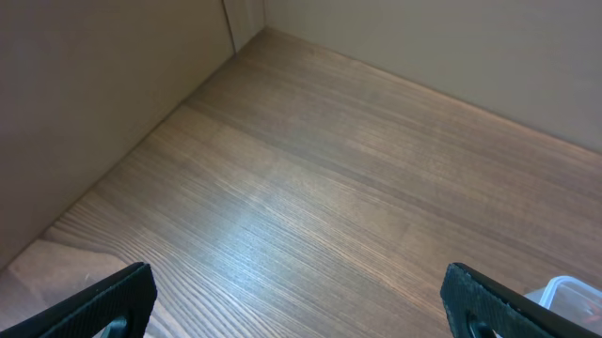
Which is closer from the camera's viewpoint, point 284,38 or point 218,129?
point 218,129

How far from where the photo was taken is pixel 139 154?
1.761ft

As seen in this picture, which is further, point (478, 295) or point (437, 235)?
point (437, 235)

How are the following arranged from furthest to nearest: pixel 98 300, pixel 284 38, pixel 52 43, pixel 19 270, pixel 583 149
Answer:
pixel 284 38 > pixel 583 149 > pixel 19 270 > pixel 52 43 > pixel 98 300

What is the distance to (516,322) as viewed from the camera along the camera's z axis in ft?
0.211

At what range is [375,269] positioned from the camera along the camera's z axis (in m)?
0.423

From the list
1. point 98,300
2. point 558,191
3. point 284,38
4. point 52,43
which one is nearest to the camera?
point 98,300

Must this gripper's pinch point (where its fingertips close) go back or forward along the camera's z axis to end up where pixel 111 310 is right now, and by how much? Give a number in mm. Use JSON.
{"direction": "back", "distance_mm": 21}

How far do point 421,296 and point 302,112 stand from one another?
361mm

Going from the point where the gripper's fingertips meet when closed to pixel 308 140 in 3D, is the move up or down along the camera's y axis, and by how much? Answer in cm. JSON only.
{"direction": "up", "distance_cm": 8.5}

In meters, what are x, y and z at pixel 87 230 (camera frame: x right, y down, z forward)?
(-0.330, 0.094, 0.466)

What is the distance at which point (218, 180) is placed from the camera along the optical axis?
1.651 feet

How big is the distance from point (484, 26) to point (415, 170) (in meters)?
0.244

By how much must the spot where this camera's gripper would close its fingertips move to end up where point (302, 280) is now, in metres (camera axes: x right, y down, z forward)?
(0.002, 0.119, 0.324)

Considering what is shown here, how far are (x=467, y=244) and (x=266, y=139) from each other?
1.172 ft

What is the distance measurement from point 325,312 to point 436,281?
157mm

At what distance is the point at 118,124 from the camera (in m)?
0.495

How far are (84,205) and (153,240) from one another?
0.470 ft

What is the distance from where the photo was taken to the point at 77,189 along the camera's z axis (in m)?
0.484

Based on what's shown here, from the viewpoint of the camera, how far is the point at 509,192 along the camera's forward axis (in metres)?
0.477

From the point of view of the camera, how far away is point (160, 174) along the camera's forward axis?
51.3cm

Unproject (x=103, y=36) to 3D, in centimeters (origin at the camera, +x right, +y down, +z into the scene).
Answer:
(-27.0, -18.3, 41.3)

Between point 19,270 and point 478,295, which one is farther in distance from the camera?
point 19,270

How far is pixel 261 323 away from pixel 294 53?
1.731ft

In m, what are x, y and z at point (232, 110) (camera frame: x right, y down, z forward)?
(-0.131, -0.113, 0.582)

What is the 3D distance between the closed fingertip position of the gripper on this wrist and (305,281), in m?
0.344

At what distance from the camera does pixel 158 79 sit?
52.4cm
